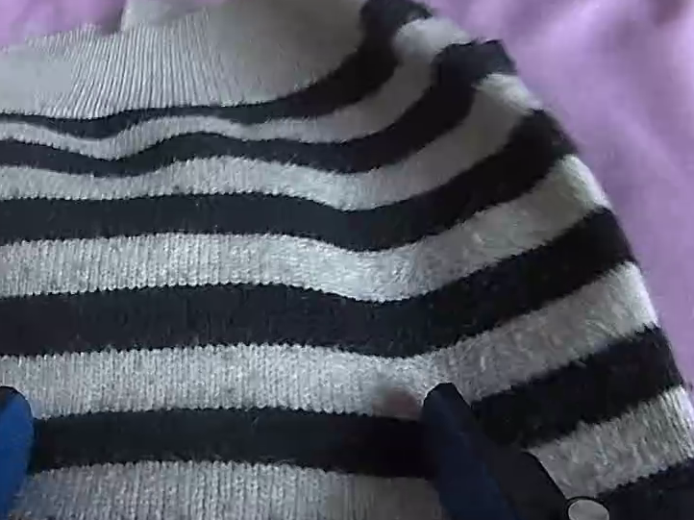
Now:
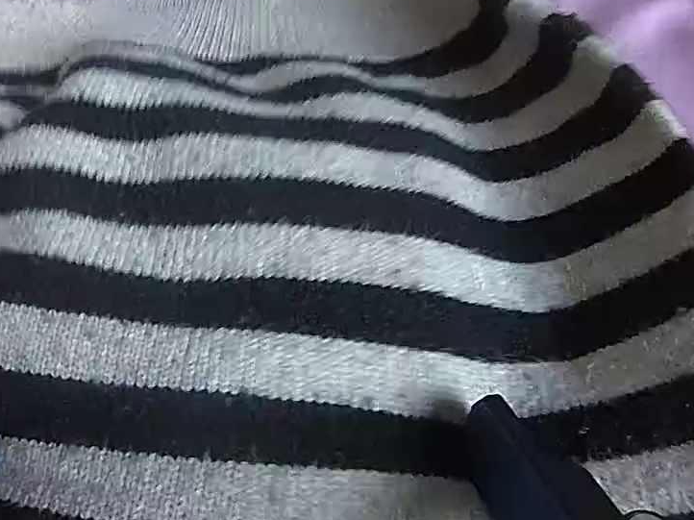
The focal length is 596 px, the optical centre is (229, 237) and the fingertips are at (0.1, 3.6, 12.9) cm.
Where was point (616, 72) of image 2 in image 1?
[525, 119]
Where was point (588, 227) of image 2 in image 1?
[480, 308]
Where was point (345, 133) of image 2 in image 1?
[192, 212]
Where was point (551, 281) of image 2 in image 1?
[432, 380]
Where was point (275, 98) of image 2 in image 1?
[125, 169]
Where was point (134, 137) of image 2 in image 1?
out of view
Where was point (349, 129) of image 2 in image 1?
[197, 206]
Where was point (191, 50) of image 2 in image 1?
[55, 110]
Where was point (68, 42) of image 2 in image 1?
out of view
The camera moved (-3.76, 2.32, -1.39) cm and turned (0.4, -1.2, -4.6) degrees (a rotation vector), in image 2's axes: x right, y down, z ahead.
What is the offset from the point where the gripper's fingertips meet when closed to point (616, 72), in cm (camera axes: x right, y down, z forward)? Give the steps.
Match in image 1: (525, 119)
Lens distortion: too large to triangulate
Depth ≈ 14.2 cm
Right of the camera ≈ 11.3 cm
Down from the camera ≈ -4.8 cm
Offset = (right, down, depth) - fingertips = (11.3, -4.8, 14.2) - (0.1, 3.6, 12.9) = (11.2, -8.4, 1.3) cm
Between the fingers? no
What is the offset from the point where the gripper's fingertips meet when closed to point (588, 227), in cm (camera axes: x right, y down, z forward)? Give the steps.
Match in image 1: (480, 308)
Lens distortion: large, but it mostly cancels out here
Without the rotation = (480, 308) rotated by (-0.4, 1.2, 4.6) degrees = (488, 333)
Disparity in y = 333 - 227 = 106 px
Pixels from centre = 333 - 237 = 96 px
Depth = (focal length · move down - pixels from centre · move ahead) / disparity = (596 · 2.32 - 96 · (-1.39)) / 106 = (1382.72 - (-133.44)) / 106 = 1516.16 / 106 = 14.3 cm
Right of the camera ≈ 10.0 cm
Down from the camera ≈ -0.3 cm
Offset = (right, down, depth) - fingertips = (10.0, -0.3, 14.3) - (0.1, 3.6, 12.9) = (9.9, -3.9, 1.4) cm
Between the fingers? no
